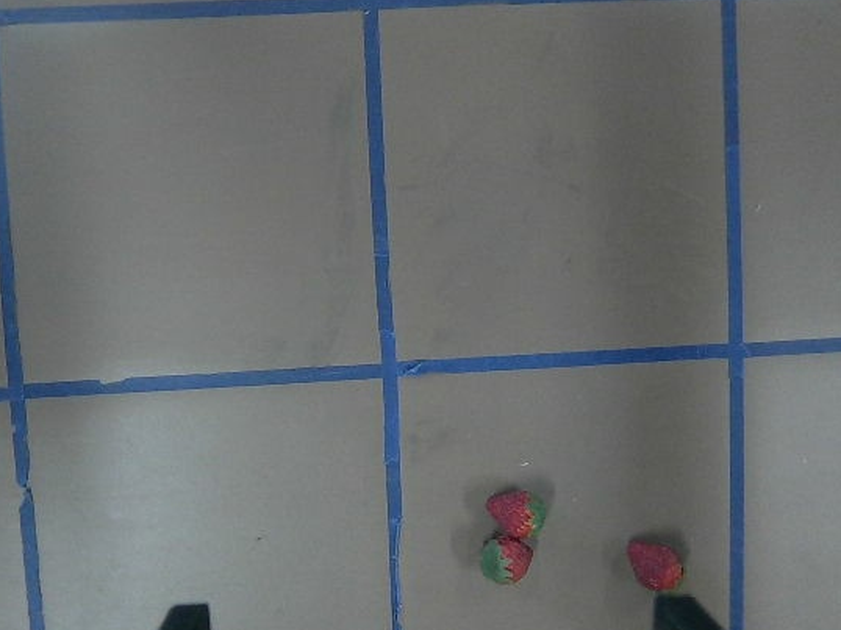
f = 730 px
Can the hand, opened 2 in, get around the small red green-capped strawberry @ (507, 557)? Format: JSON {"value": true}
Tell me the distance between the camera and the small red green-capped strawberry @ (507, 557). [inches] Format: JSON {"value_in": 18.4}
